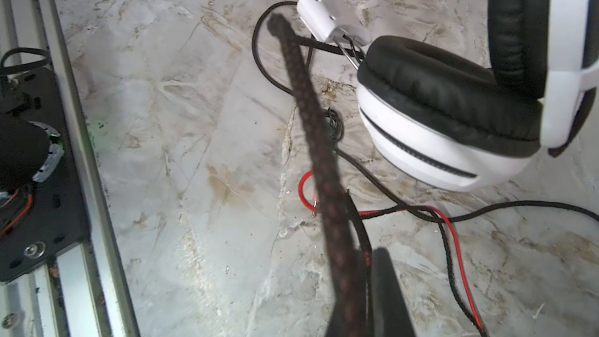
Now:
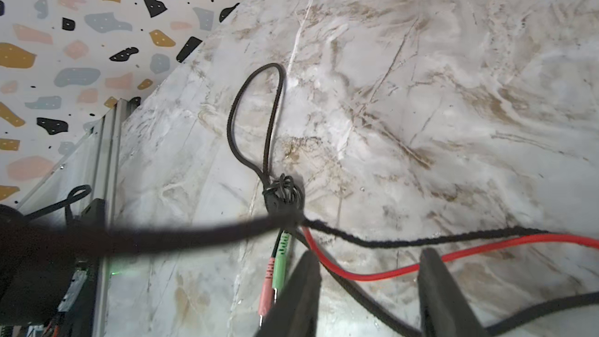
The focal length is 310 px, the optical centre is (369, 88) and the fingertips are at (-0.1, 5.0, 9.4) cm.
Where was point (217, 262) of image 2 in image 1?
[257, 161]
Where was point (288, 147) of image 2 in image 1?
[324, 85]
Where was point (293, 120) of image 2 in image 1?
[327, 65]
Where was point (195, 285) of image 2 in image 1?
[234, 176]
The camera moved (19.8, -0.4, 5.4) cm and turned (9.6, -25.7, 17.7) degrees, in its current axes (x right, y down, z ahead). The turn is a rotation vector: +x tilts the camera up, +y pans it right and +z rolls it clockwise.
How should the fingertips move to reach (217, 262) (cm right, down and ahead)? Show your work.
Match in image 1: (257, 161)
Lens distortion: small
With the camera's turn undone = (257, 161) rotated by (-9.6, 25.7, -17.7) degrees = (433, 225)
Parallax in x = 433 - 217 = 216 px
Pixels from centre = 433 - 369 = 64 px
Depth = (focal length * move right - pixels from centre * move ahead) / parallax = (310 * 19.8 - 64 * 5.4) / 216 = (6138 - 345.6) / 216 = 5792.4 / 216 = 26.8 cm
Right of the camera: about -13.1 cm
Down from the camera: about 14.1 cm
Offset = (right, down, depth) - fingertips = (-13.1, 14.1, 26.8) - (-0.1, 5.0, 9.4) = (-13.0, 9.1, 17.4) cm
Between the fingers? no
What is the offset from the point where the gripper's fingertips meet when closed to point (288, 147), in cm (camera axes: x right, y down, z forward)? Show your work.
Match in image 1: (324, 85)
Lens distortion: small
With the camera's turn undone = (324, 85) rotated by (-9.6, 25.7, -17.7) degrees = (475, 130)
Parallax in x = 475 - 288 = 187 px
Pixels from centre = 475 - 369 = 106 px
Depth = (focal length * move right - pixels from centre * move ahead) / parallax = (310 * 19.8 - 106 * 5.4) / 187 = (6138 - 572.4) / 187 = 5565.6 / 187 = 29.8 cm
Right of the camera: about -7.8 cm
Down from the camera: about 5.3 cm
Offset = (right, down, depth) - fingertips = (-7.8, 5.3, 29.8) - (-0.1, 5.0, 9.4) = (-7.7, 0.3, 20.4) cm
Between the fingers? no
